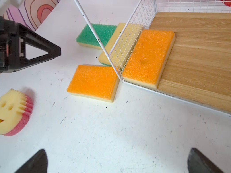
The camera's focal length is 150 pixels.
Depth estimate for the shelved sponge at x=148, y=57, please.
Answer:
28.6 cm
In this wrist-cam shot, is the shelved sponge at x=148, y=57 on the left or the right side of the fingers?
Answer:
right
